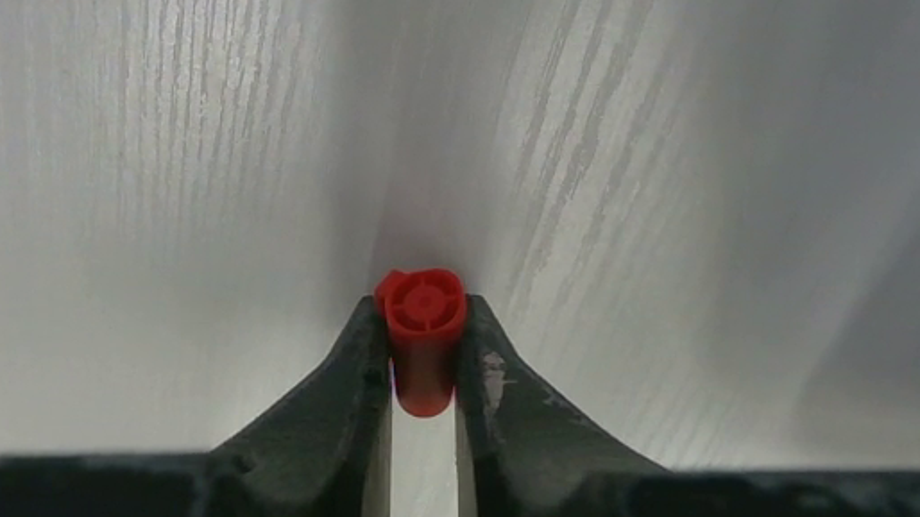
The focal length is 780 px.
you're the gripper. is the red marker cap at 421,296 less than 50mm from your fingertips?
yes

